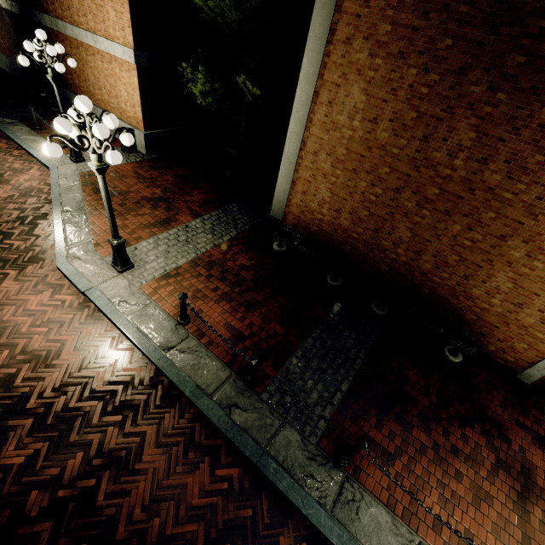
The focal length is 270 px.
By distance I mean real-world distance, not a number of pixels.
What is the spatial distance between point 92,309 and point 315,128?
6.78m

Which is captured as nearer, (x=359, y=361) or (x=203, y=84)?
(x=359, y=361)

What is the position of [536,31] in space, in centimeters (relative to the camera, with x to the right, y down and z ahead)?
(405, -369, 418)

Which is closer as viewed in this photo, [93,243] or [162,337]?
[162,337]

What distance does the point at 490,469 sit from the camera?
16.4ft

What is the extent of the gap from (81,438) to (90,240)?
4919 mm

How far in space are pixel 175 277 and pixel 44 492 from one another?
4.35 meters

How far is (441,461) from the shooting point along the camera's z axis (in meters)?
4.94

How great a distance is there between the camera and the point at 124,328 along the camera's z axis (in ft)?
18.4

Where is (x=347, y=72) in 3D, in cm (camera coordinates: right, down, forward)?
(164, -433, 591)

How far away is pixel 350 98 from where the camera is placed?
6109 millimetres

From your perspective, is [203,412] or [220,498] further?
[203,412]

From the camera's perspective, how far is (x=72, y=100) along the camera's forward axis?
42.8ft

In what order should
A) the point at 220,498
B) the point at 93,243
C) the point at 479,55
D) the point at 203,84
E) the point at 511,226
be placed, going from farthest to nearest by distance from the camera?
the point at 203,84
the point at 93,243
the point at 511,226
the point at 479,55
the point at 220,498

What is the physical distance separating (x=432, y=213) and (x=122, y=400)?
7357 millimetres

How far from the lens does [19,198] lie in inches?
320

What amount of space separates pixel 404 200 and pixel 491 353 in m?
4.46

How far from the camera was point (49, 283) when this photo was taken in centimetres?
621

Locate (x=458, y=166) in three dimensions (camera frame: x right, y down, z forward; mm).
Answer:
(3763, -2144, 5512)

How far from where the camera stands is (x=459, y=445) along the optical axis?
17.0ft

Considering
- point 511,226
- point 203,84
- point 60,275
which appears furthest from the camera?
point 203,84

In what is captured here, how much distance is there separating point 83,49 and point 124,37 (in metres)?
3.24

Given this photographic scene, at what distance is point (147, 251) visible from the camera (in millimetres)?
7355
